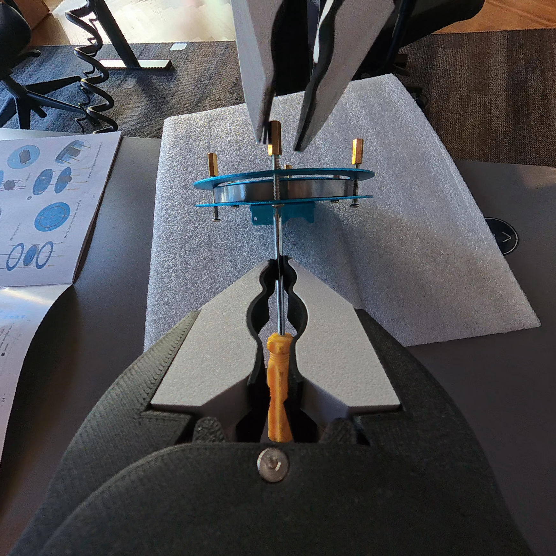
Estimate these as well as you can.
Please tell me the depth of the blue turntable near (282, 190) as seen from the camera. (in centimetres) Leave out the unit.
12.6

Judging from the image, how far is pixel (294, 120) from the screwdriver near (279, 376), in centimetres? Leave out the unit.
26.7

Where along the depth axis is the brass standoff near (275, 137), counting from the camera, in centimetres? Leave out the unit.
12.9

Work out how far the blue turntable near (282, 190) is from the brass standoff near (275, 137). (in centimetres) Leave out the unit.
2.7

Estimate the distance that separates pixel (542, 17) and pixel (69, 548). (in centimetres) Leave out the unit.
235.3

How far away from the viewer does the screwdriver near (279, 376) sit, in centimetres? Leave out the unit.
14.4

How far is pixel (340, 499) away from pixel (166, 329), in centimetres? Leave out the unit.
19.7

